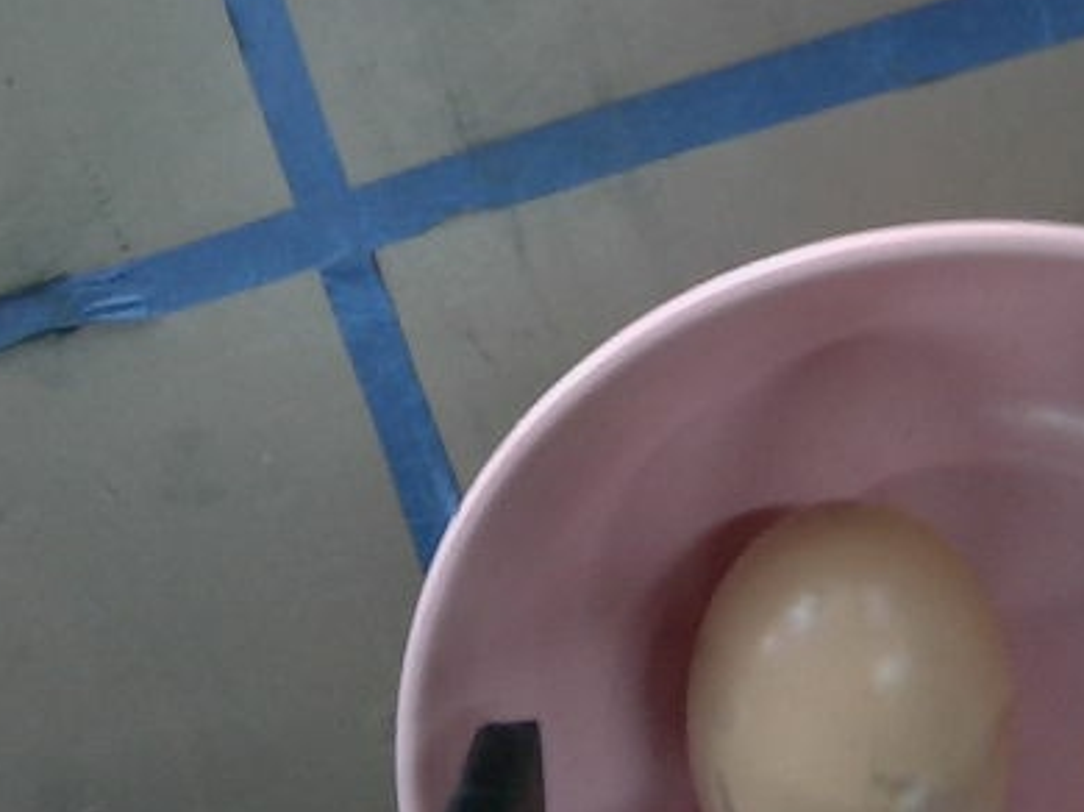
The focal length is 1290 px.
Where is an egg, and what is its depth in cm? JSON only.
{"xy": [851, 685], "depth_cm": 15.8}
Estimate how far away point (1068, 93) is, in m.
0.172
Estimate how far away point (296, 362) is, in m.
0.208
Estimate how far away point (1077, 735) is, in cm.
18.2
